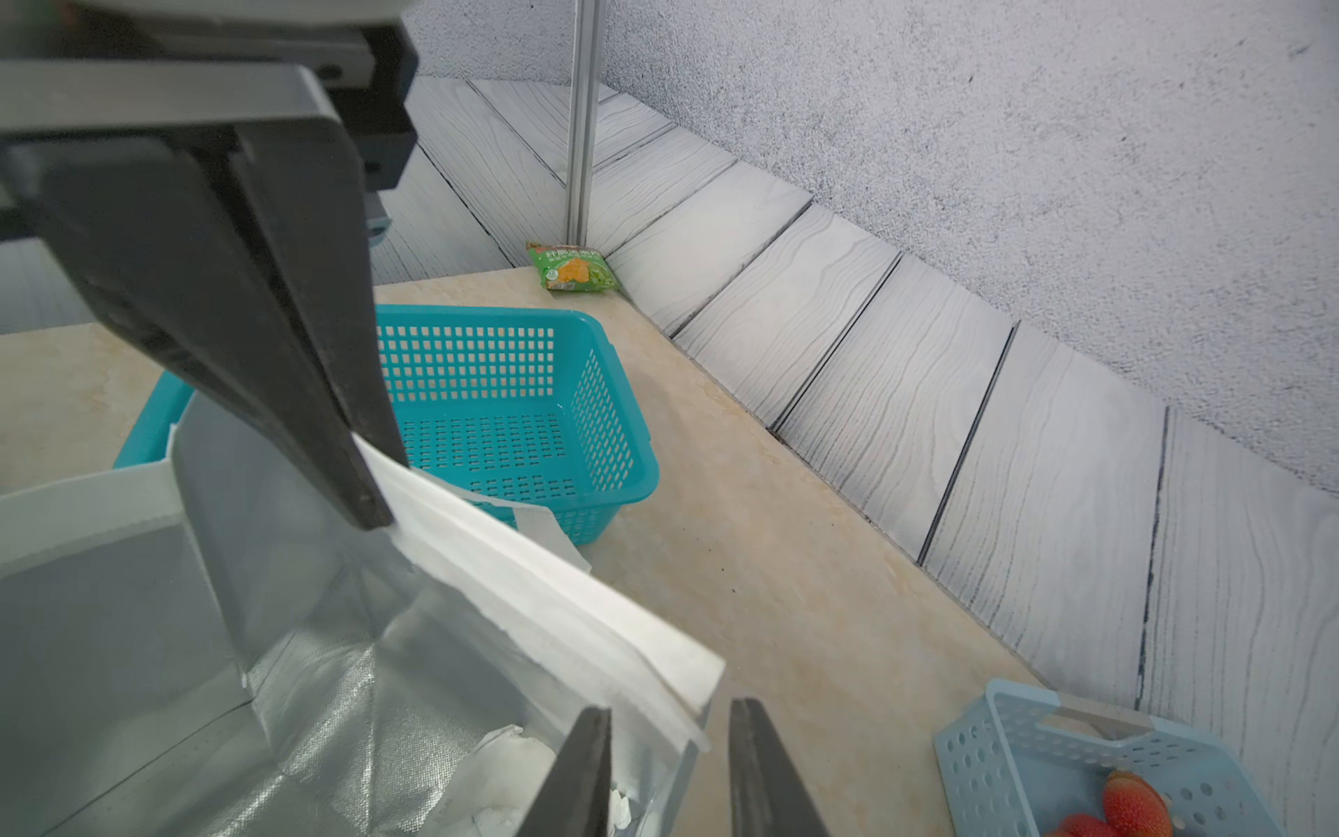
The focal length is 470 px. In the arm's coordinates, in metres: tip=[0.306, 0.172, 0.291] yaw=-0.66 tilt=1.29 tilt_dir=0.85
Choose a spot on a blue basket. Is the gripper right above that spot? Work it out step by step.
Blue basket: at (1034, 771)
Where the gripper would land: (666, 711)
Gap right in the picture ≈ 0.359 m
Gap up in the picture ≈ 0.075 m (measured in the arm's xy plane; from this camera angle, the point appears below the landing spot)
Picture right, in the arm's axes = (cos(yaw), sin(yaw)) = (cos(-0.66), sin(-0.66)) = (0.790, -0.613)
Picture up, in the arm's axes = (-sin(yaw), cos(yaw)) = (0.613, 0.790)
Move = gap right × picture right + gap up × picture up = 0.359 × (0.790, -0.613) + 0.075 × (0.613, 0.790) = (0.330, -0.161) m
Target = tip + move = (0.306, 0.172) + (0.330, -0.161) = (0.636, 0.011) m
Length of the move = √(0.330² + (-0.161)²) = 0.367 m
Lined up (within 0.02 m)? 0.367 ≥ 0.02, so no
